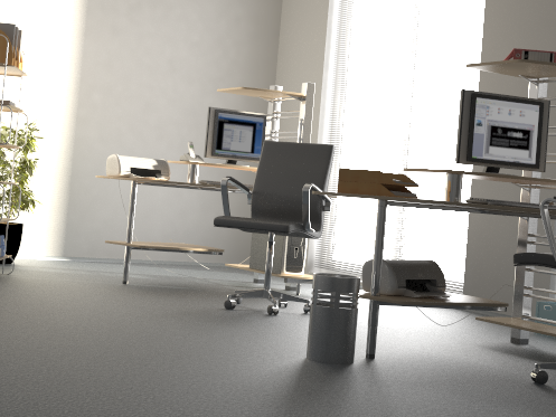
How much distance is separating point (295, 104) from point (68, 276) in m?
3.00

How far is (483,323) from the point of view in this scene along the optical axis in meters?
6.33

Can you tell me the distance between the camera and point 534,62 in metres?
4.91

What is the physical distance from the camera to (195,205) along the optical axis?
9.06 meters

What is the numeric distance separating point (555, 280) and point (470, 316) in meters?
0.62

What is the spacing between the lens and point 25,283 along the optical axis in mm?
6379

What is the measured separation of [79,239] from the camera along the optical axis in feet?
27.9

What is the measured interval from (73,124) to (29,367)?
503 centimetres

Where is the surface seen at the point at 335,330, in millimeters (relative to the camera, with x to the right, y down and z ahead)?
(243, 517, 4263)

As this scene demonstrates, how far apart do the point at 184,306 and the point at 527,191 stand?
6.80 ft

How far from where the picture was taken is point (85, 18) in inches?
331

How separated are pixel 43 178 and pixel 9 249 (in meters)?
0.93

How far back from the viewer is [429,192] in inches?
305

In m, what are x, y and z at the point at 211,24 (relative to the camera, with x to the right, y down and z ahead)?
(-0.61, -1.70, 9.05)

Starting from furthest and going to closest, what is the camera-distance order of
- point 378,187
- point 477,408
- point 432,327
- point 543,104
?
point 432,327, point 543,104, point 378,187, point 477,408

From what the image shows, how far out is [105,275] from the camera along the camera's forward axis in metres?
7.38

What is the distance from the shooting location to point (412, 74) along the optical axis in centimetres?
781

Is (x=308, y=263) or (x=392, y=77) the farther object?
(x=308, y=263)

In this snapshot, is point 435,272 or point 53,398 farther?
point 435,272

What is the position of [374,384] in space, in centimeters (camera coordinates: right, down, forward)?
(37, 68, 388)

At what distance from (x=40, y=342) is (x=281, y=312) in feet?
6.84

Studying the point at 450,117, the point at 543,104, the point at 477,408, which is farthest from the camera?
the point at 450,117
